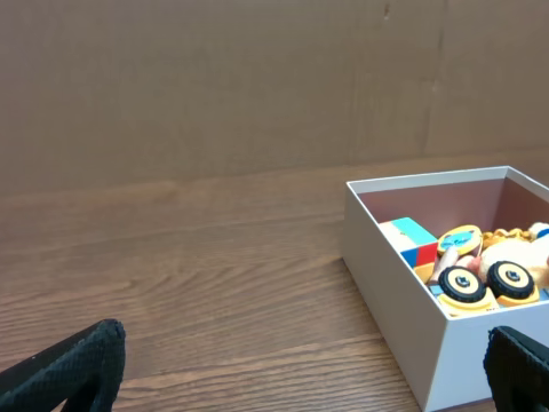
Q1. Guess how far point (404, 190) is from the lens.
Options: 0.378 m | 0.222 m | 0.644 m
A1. 0.378 m

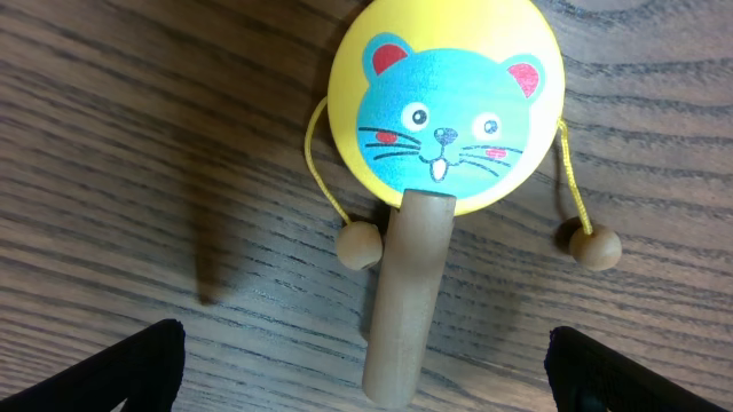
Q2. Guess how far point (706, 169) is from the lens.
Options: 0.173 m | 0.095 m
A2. 0.095 m

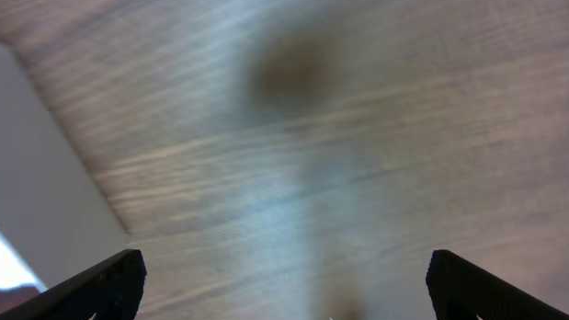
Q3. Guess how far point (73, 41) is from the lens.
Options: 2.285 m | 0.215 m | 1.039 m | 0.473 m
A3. 0.215 m

